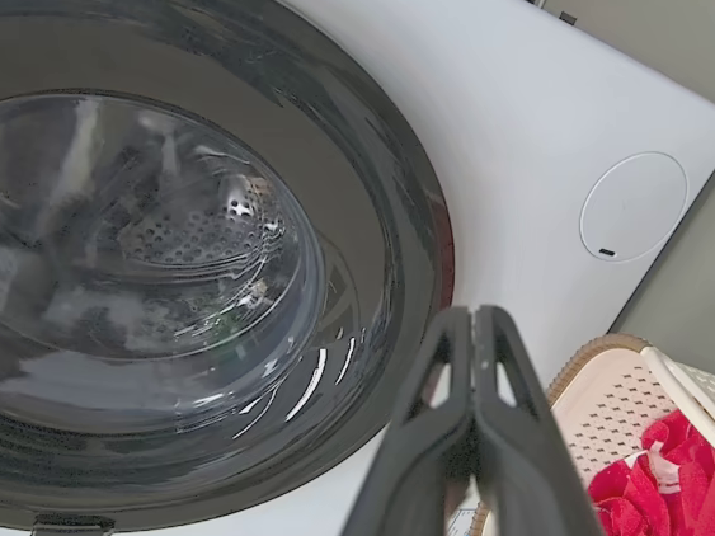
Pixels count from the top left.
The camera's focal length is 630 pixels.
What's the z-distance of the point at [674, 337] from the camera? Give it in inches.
20.8 inches

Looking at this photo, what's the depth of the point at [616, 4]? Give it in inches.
28.2 inches

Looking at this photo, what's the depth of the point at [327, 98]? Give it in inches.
15.3 inches

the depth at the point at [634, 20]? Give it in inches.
26.6 inches

